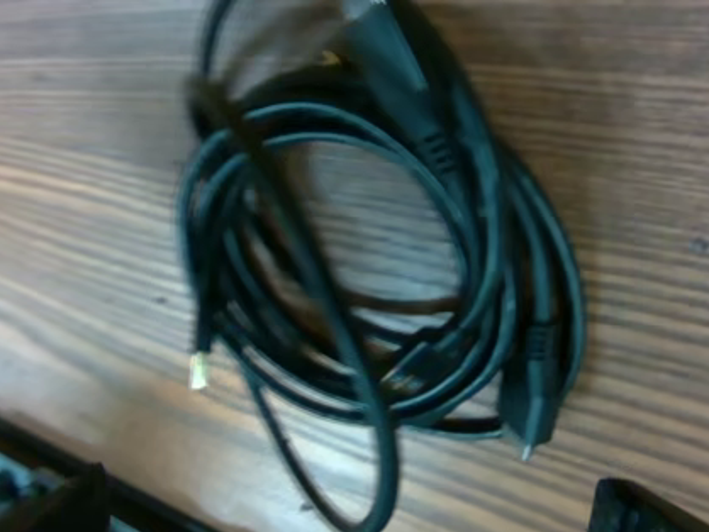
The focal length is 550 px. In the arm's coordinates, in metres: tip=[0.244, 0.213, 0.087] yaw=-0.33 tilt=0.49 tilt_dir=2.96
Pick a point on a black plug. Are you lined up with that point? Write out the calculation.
Black plug: at (530, 371)
Spot straight below the gripper: (405, 432)
Error right in the image ≈ 0.013 m
Error up in the image ≈ -0.019 m (measured parallel to the ground, though from here the point appears above the landing spot)
Image right, in the arm's axes = (cos(yaw), sin(yaw)) = (cos(-0.33), sin(-0.33)) = (0.946, -0.324)
Image up, in the arm's axes = (-sin(yaw), cos(yaw)) = (0.324, 0.946)
Move = error right * image right + error up * image up = 0.013 * (0.946, -0.324) + (-0.019) * (0.324, 0.946) = (0.006, -0.022) m
Goal = tip + move = (0.244, 0.213) + (0.006, -0.022) = (0.250, 0.191) m
Length of the move = sqrt(0.006^2 + (-0.022)^2) = 0.023 m
Lined up (within 0.02 m)? 0.023 >= 0.02, so no
